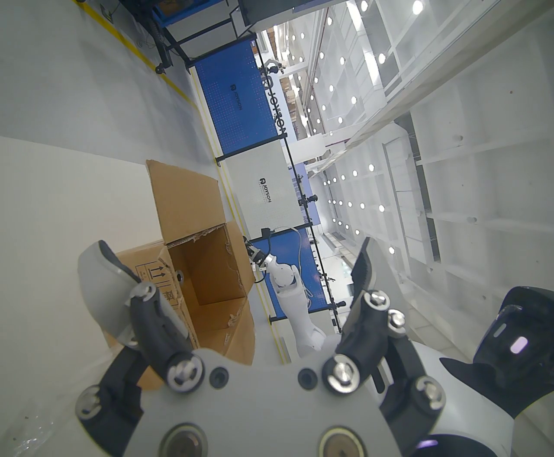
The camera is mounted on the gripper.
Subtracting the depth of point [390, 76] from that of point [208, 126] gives -129 cm.
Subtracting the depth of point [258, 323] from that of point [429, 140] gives 109 cm.
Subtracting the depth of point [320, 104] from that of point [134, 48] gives -490 cm.
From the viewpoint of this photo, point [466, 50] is 297 cm away.
